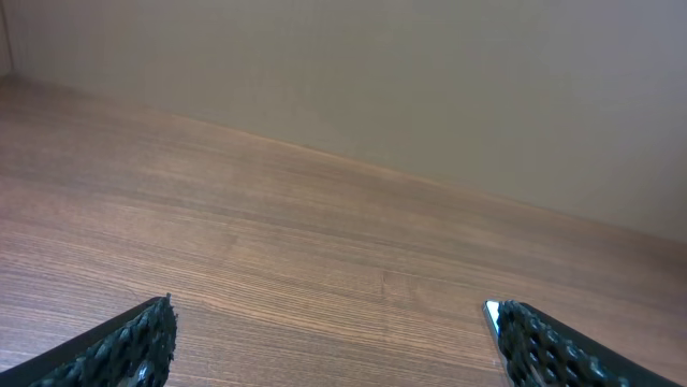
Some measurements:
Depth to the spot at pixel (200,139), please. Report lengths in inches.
The camera is 21.7 inches from the spot at pixel (200,139).
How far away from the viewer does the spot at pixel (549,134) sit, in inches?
It's about 23.7 inches away.
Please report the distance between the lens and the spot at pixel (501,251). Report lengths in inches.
Its depth is about 19.5 inches.
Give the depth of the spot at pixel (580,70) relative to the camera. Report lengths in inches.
21.5 inches, roughly.
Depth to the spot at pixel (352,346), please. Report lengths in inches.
Depth: 11.7 inches.
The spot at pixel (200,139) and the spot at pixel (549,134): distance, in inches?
Just about 23.1 inches.
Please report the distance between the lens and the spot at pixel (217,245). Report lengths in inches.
Roughly 14.2 inches.
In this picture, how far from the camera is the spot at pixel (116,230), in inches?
About 13.4 inches.
